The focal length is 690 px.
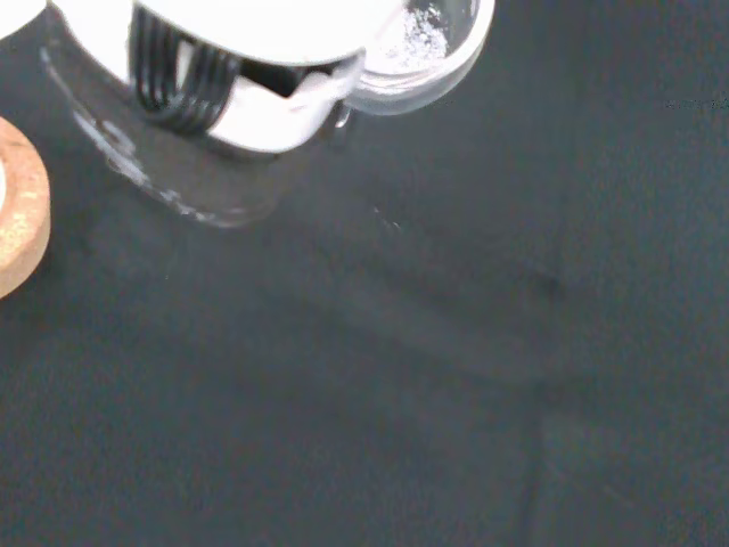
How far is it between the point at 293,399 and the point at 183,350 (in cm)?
5.2

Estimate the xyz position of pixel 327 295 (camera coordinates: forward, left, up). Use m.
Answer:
(0.333, 0.019, -0.010)

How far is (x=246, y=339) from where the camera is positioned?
0.309 m

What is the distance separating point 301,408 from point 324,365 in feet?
0.076

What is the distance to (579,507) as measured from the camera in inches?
13.40

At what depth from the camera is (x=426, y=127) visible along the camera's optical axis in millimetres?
399

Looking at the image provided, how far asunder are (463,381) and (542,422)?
0.047m

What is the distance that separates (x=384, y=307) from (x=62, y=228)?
5.87 inches

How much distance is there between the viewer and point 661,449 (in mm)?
373

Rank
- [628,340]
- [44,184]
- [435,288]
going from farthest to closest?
1. [628,340]
2. [435,288]
3. [44,184]

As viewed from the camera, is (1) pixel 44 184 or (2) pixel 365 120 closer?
(1) pixel 44 184

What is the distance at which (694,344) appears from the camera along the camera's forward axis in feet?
1.356

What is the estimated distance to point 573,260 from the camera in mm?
402

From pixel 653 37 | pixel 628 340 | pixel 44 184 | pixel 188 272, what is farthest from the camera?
pixel 653 37

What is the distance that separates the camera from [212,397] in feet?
0.962

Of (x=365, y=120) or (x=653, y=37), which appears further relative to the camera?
(x=653, y=37)

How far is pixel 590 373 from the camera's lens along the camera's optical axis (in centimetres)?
37.5

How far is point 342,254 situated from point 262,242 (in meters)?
0.040

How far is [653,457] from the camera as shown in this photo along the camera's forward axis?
369mm

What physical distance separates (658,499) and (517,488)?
3.33 inches

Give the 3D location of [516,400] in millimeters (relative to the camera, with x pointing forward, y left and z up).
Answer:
(351, -75, -63)

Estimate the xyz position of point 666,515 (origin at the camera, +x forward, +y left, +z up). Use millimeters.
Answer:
(358, -153, -123)

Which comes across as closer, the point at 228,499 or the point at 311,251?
the point at 228,499
